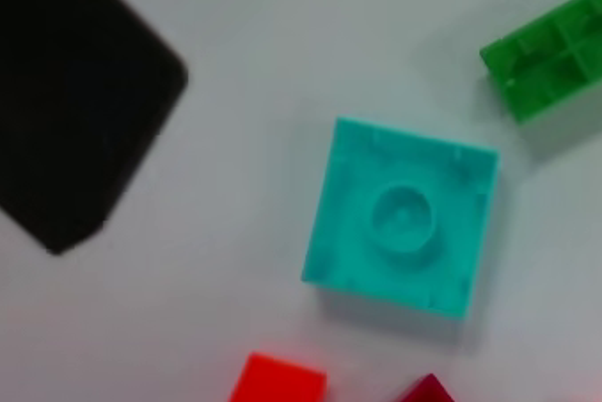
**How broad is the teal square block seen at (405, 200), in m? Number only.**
0.031

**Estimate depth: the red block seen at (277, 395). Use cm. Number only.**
20.2

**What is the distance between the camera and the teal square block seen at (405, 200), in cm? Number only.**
20.8

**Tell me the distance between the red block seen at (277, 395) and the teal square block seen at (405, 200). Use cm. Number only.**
4.3

